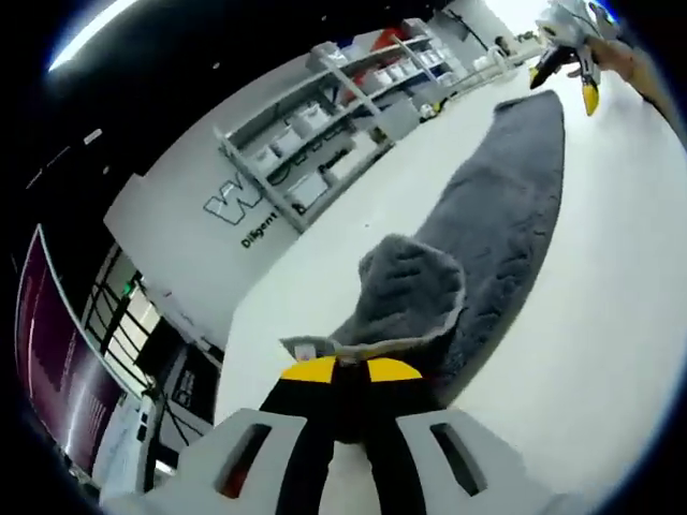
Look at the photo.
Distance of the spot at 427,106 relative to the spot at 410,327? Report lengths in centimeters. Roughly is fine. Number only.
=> 136
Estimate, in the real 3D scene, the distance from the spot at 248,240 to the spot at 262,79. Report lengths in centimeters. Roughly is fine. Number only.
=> 227
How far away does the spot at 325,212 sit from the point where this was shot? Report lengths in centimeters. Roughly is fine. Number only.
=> 99
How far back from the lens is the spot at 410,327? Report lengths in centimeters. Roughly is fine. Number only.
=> 16
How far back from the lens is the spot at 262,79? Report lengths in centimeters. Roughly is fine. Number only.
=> 228
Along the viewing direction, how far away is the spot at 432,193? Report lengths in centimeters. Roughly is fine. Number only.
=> 36
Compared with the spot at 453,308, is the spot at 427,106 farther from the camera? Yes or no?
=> yes
